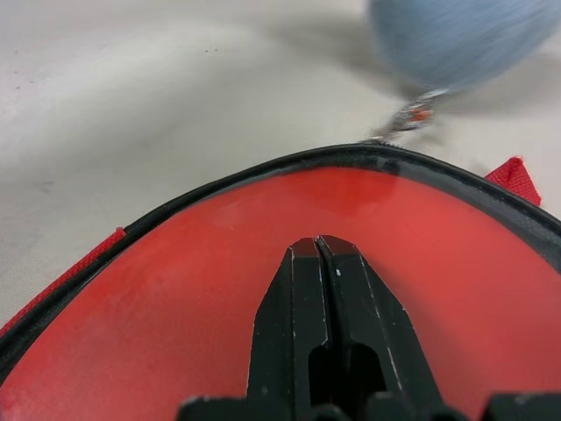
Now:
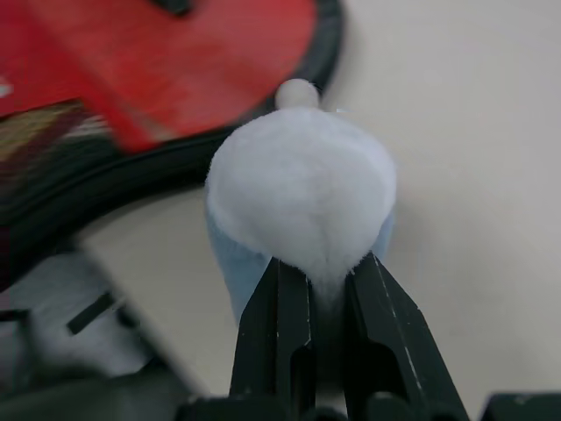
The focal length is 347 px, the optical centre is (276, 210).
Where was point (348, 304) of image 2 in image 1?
on the gripper
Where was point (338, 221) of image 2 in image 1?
moved
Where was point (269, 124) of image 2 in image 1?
moved
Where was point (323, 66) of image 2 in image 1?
out of view
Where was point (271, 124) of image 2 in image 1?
moved
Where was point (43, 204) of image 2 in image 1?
out of view
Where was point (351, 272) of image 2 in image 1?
on the gripper
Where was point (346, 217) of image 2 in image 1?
moved
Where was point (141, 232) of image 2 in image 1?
out of view
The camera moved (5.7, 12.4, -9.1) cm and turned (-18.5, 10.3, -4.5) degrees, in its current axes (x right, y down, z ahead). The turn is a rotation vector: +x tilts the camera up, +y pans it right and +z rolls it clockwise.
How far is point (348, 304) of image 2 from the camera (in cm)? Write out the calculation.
Match in image 1: it moves with the camera, so can't triangulate
Depth ~ 6.7 cm
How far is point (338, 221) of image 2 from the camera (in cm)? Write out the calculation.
Match in image 1: it moved, so can't triangulate
Depth ~ 7.0 cm
